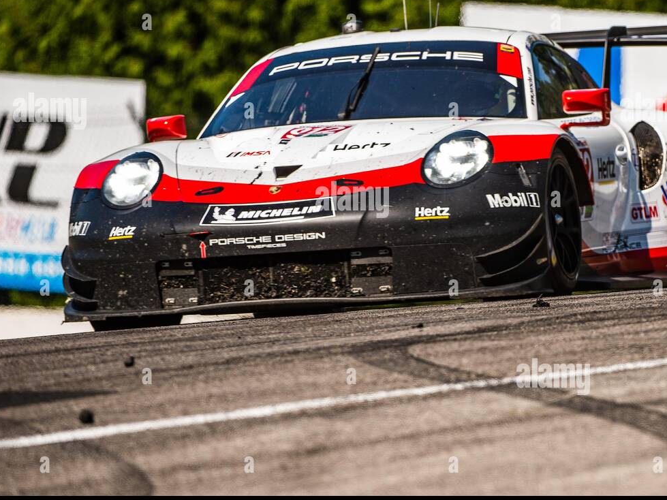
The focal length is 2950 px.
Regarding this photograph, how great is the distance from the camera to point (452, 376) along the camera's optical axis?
838 centimetres

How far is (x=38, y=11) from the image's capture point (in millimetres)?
42476

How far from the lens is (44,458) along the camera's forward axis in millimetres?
6957

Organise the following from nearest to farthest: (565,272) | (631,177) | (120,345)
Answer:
(120,345)
(565,272)
(631,177)

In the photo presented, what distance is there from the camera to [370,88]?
1430cm

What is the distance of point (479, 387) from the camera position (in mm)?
8016

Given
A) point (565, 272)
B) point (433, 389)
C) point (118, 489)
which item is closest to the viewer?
point (118, 489)

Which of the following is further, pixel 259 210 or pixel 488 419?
pixel 259 210

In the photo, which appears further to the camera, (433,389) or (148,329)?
(148,329)

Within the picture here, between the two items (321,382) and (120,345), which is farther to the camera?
(120,345)

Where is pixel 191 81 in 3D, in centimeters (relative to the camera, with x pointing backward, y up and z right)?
(-3928, 225, -189)

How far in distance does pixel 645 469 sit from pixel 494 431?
77cm

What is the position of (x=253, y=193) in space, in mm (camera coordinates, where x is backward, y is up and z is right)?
(-12251, 234, -334)

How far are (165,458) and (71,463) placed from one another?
0.73 ft

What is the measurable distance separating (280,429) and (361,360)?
1730mm

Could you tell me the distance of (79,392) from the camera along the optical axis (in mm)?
8500

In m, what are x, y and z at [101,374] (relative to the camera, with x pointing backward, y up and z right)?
(-9.08, -0.38, -0.71)

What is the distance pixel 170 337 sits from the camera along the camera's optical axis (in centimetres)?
1101

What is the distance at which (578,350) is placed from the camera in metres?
9.12

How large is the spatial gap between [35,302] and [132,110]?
6.43 ft

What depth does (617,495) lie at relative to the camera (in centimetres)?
594

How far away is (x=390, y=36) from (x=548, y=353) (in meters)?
6.53

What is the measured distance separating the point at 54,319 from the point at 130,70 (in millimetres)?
15349
